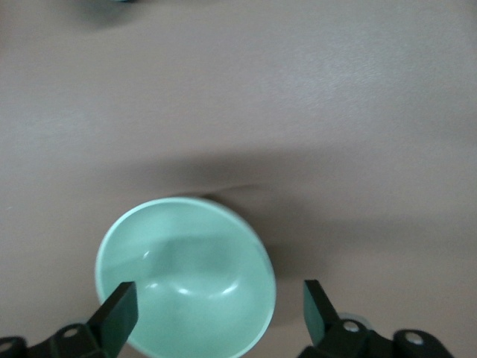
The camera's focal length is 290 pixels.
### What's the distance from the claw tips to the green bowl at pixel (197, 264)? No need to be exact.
0.10 m

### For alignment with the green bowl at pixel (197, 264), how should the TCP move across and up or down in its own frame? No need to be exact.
left: 0.03 m and down: 0.03 m

